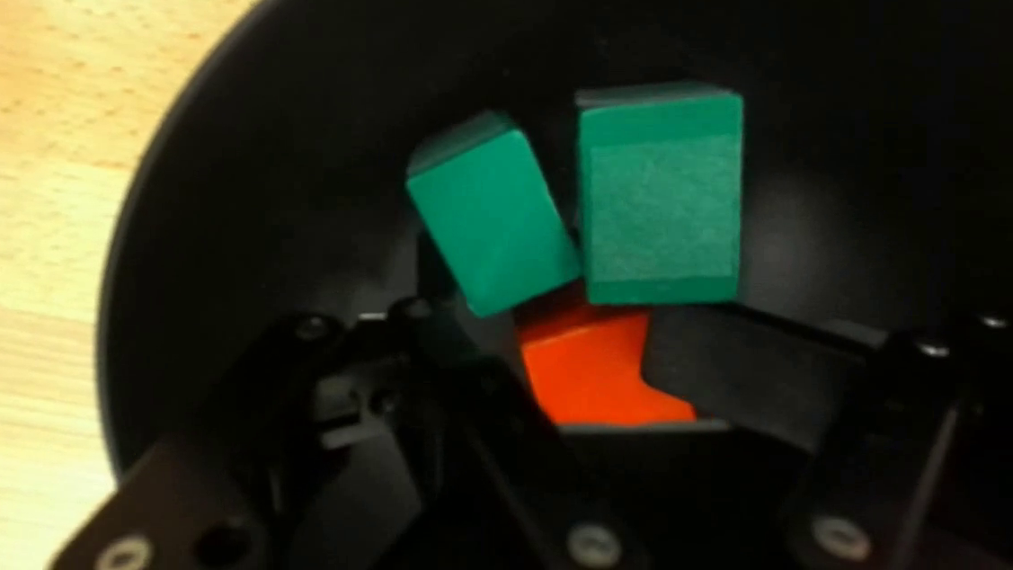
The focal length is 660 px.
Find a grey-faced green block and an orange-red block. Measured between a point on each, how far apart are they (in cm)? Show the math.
Grey-faced green block: pixel (479, 193), depth: about 13.1 cm
Orange-red block: pixel (583, 339), depth: about 14.1 cm
Gap in the image plane: about 3.8 cm
Depth gap = 14.1 - 13.1 = 1.0 cm
Total distance = sqrt(gap in the image plane^2 + depth gap^2) = sqrt(3.8^2 + 1.0^2) = 3.9 cm
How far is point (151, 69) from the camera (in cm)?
16.8
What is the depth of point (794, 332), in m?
0.125
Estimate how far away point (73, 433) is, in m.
0.195
